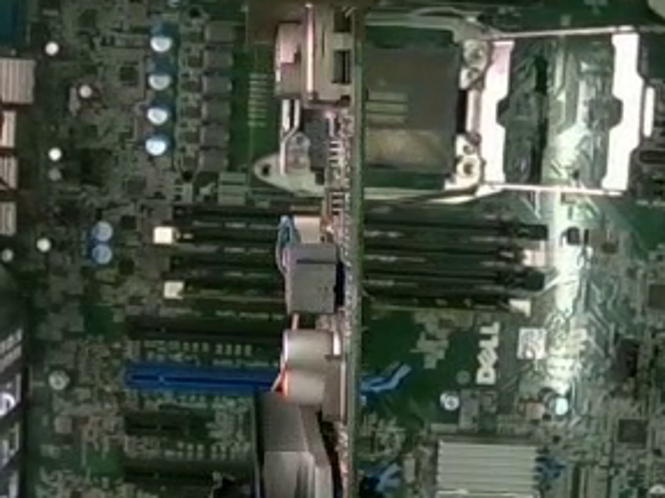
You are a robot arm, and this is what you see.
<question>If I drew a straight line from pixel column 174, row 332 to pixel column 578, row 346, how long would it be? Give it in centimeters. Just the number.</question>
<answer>16.8</answer>
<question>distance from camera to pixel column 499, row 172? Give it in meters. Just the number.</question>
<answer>0.373</answer>
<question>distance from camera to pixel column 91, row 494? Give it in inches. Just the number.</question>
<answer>15.1</answer>
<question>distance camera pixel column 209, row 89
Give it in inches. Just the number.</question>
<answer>14.4</answer>
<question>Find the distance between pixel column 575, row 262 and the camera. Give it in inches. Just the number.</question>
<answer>15.3</answer>
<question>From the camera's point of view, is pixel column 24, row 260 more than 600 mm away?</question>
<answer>nope</answer>
